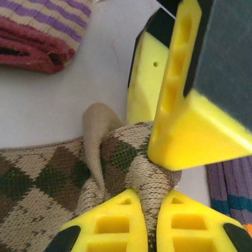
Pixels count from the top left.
Left or right: which way must the jaws travel to line up with the checkered sock at (33, 184)? Answer: Left.
How far does the camera sit from the checkered sock at (33, 184), in centimetres? Answer: 9.3 centimeters.
